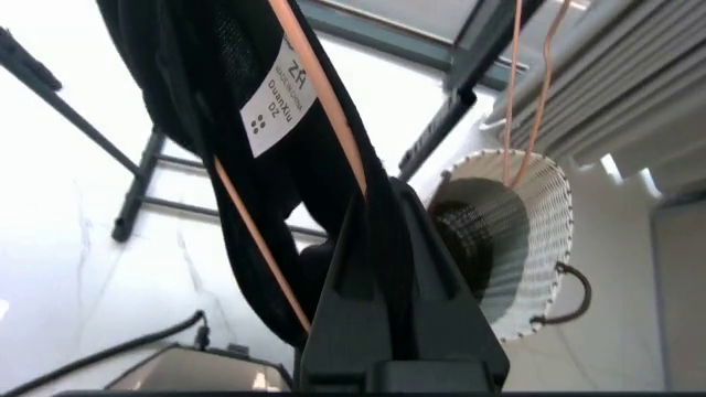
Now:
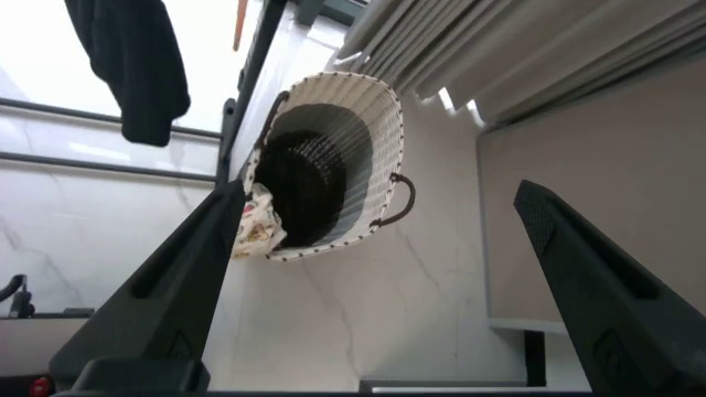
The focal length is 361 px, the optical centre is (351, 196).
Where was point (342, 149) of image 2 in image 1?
[490, 222]
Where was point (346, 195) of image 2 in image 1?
[494, 274]
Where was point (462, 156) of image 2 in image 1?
[630, 232]
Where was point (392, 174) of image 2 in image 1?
[558, 264]
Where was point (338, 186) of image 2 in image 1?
[482, 260]
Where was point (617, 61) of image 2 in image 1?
out of view
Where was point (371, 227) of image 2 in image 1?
[532, 324]
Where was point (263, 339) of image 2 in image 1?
out of view
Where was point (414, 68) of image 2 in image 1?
[574, 135]
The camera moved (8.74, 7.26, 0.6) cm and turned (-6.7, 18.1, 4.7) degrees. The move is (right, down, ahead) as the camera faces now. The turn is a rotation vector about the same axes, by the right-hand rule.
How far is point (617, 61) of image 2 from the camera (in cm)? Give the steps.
Same point in image 1: out of view, so can't triangulate
Depth by eye ~ 113.4 cm
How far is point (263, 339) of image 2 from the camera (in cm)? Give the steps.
Same point in image 1: out of view, so can't triangulate
Depth by eye ~ 105.7 cm
